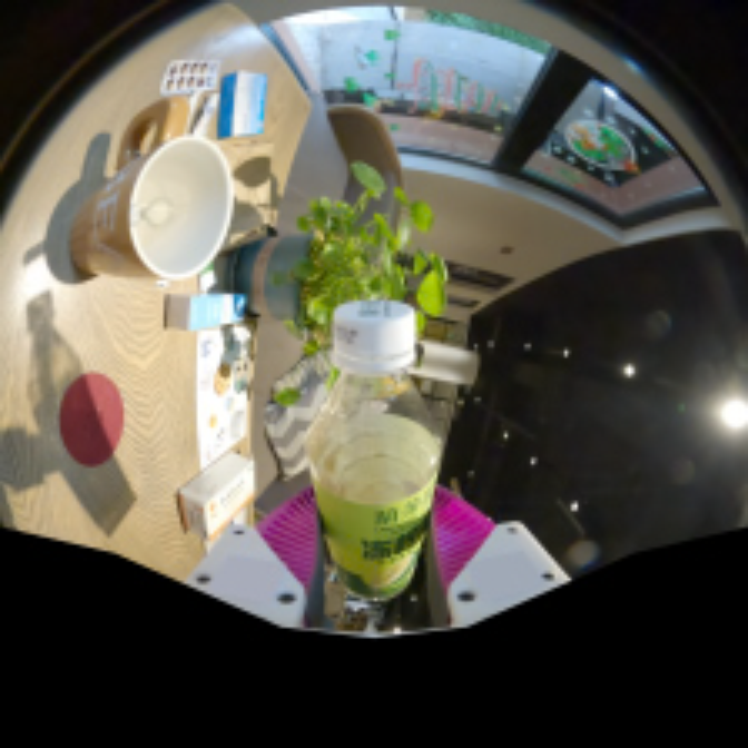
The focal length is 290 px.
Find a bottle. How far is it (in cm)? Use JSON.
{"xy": [375, 449], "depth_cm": 9.2}
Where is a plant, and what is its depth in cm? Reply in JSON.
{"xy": [348, 258], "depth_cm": 33.4}
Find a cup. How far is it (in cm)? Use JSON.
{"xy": [168, 208], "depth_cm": 14.7}
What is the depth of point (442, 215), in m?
1.984
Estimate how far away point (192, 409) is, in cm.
33.6
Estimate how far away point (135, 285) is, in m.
0.196
